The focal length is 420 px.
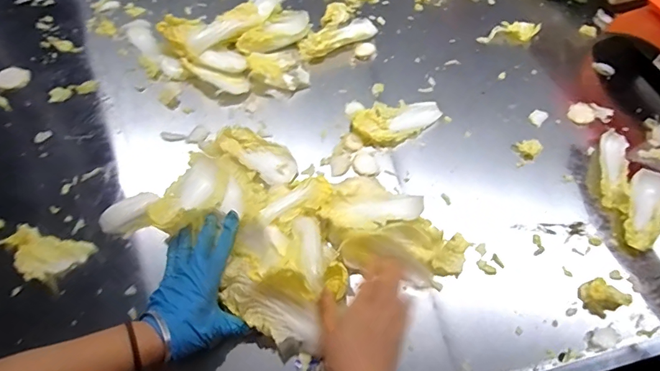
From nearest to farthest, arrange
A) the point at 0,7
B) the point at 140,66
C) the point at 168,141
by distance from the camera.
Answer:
the point at 168,141
the point at 140,66
the point at 0,7

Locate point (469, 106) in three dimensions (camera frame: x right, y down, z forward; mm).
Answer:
(214, -122, 652)

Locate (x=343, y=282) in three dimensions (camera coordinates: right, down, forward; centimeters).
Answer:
(1.5, 11.5, 50.6)

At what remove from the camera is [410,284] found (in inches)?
20.57

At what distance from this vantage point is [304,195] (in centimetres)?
54.7

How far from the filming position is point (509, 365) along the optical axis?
487 millimetres

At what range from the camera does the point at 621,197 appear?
58.2 cm

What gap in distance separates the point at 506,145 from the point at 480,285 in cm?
21.8

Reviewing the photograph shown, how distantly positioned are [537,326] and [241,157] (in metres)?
0.422

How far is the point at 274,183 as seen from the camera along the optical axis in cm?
56.8

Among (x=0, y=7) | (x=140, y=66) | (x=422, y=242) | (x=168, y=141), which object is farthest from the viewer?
(x=0, y=7)

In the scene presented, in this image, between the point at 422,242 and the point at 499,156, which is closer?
the point at 422,242

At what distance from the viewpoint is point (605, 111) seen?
64.6 cm

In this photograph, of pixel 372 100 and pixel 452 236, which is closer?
pixel 452 236

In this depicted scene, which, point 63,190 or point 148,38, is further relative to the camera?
point 148,38

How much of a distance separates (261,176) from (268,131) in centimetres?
9.4

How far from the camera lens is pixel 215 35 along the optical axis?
2.175 feet

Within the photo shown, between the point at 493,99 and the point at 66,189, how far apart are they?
63.9cm

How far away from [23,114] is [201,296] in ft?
1.408

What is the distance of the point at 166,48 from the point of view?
26.37 inches

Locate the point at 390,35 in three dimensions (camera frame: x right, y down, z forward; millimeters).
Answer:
(103, -259, 720)

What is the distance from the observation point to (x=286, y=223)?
0.527 metres

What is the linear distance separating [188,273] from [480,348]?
0.349m
